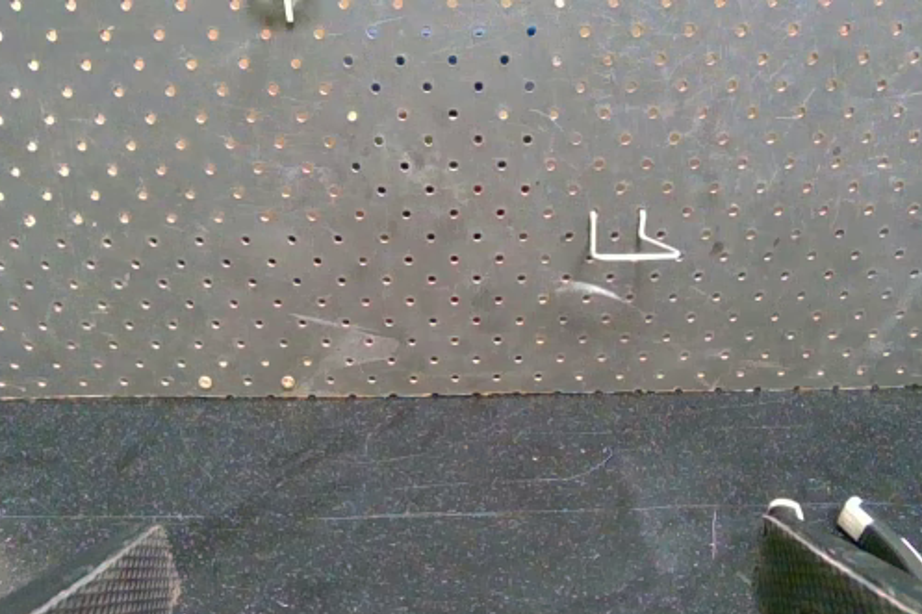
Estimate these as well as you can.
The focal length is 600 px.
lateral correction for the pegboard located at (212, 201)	Left: 14.6 cm
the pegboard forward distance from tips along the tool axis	24.7 cm
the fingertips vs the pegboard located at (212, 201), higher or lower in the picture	Lower
